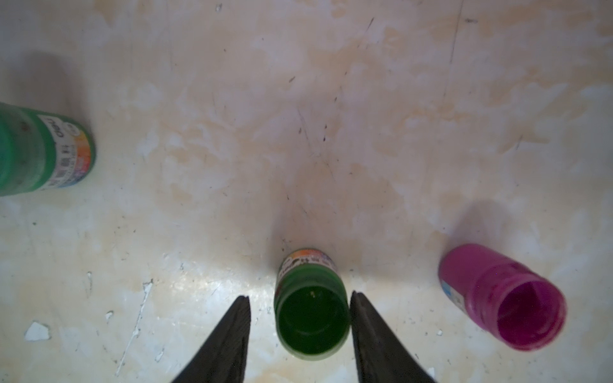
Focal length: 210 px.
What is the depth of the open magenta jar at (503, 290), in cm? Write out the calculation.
Real size ≈ 3.1 cm
Endpoints: (480, 327), (521, 263)
Apparent size = sqrt((521 - 480)^2 + (327 - 263)^2) = 76 px
Distance = focal length * real size / apparent size = 210 * 3.1 / 76 = 8.6 cm
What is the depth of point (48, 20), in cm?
10.1
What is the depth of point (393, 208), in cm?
11.5
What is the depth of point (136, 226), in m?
0.11
